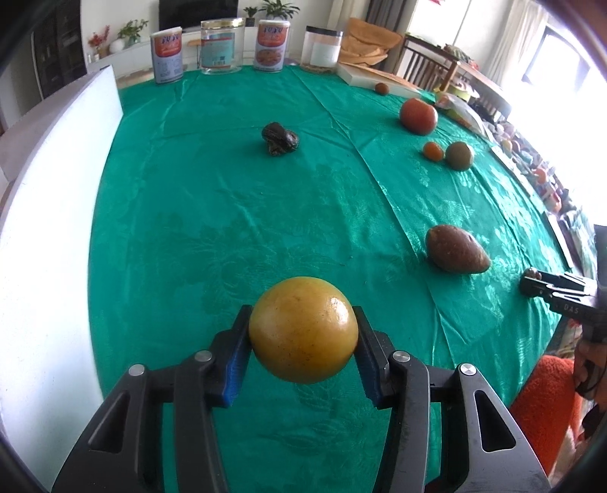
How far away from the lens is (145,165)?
196 mm

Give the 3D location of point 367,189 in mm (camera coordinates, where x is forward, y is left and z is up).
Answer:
(223, -66, 62)

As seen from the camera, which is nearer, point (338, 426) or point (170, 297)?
point (338, 426)

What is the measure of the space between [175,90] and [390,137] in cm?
37.0

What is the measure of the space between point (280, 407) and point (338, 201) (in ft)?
0.564

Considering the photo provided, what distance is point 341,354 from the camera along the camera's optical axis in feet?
0.274

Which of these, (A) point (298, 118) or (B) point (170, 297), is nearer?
(B) point (170, 297)

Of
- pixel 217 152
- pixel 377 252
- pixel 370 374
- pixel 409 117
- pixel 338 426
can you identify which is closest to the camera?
pixel 370 374

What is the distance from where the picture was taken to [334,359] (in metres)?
0.082

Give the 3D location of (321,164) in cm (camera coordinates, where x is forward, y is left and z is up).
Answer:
(23.0, -2.2, 8.9)

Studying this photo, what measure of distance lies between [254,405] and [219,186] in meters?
0.175

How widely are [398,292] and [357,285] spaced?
0.035m

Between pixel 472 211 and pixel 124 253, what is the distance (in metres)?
0.383

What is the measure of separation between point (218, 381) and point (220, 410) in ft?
0.232

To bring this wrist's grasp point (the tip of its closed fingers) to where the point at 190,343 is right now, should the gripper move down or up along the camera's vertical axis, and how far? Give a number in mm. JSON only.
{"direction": "down", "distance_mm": 23}

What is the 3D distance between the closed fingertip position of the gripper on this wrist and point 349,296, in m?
0.047

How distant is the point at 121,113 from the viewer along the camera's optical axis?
24.1cm

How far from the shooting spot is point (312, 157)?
0.235 m

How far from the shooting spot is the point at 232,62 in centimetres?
34.1

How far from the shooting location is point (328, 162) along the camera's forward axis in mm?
235

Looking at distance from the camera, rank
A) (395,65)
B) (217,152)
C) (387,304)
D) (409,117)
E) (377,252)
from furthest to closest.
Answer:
(395,65) > (409,117) > (217,152) > (377,252) > (387,304)

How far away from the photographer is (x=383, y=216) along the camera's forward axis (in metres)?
0.207

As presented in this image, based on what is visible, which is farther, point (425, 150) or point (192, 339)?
point (425, 150)

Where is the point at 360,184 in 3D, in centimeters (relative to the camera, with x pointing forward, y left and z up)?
(22.4, -6.1, 6.7)

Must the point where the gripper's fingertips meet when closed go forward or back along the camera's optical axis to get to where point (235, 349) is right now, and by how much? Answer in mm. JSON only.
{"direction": "back", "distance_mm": 50}

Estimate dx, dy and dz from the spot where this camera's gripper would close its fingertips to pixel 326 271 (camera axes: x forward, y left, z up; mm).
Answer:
(38, -19, 20)

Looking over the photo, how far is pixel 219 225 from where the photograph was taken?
174 mm
